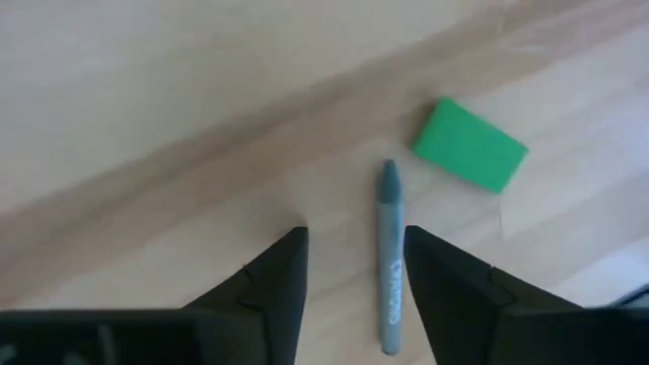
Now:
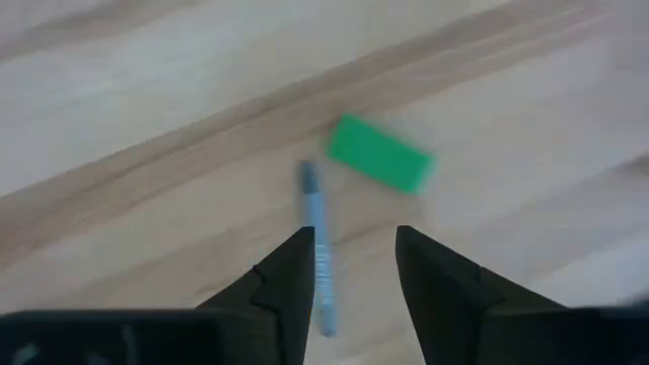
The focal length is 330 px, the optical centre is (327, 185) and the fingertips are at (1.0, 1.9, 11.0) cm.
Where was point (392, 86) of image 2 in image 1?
[493, 60]
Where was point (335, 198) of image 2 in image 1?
[414, 202]
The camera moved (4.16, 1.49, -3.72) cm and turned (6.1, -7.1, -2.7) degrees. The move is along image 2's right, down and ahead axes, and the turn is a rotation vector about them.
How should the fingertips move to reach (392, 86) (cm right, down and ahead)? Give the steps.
Match in image 1: (493, 60)
Lens distortion: small
With the camera's turn undone = (493, 60) rotated by (-6.1, 7.1, 2.7) degrees = (546, 100)
Parallax in x = 546 - 392 = 154 px
Pixels from centre = 546 - 327 = 219 px
Depth = (focal length · move right - pixels from centre · move ahead) / parallax = (330 · 4.16 - 219 · (-3.72)) / 154 = (1372.8 - (-814.68)) / 154 = 2187.48 / 154 = 14.2 cm
Right of the camera = (x - centre x) · depth / focal length = (392 - 327) · 14.2 / 330 = 2.8 cm
Down from the camera = (y - centre y) · depth / focal length = (86 - 185) · 14.2 / 330 = -4.3 cm
From the fingertips = (right, down, depth) - fingertips = (2.8, -4.3, 14.2) - (1.0, 1.9, 11.0) = (1.8, -6.2, 3.2) cm
Is that point where the fingertips would close? no
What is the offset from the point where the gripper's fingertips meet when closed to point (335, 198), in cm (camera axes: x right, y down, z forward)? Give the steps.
Match in image 1: (414, 202)
Lens distortion: small
With the camera's turn undone = (414, 202) rotated by (-6.1, 7.1, 2.7) degrees = (459, 244)
Parallax in x = 459 - 335 = 124 px
Pixels from centre = 459 - 327 = 132 px
Depth = (focal length · move right - pixels from centre · move ahead) / parallax = (330 · 4.16 - 132 · (-3.72)) / 124 = (1372.8 - (-491.04)) / 124 = 1863.84 / 124 = 15.0 cm
Right of the camera = (x - centre x) · depth / focal length = (335 - 327) · 15.0 / 330 = 0.4 cm
Down from the camera = (y - centre y) · depth / focal length = (198 - 185) · 15.0 / 330 = 0.6 cm
From the fingertips = (right, down, depth) - fingertips = (0.4, 0.6, 15.0) - (1.0, 1.9, 11.0) = (-0.6, -1.3, 4.0) cm
Is that point where the fingertips would close? no
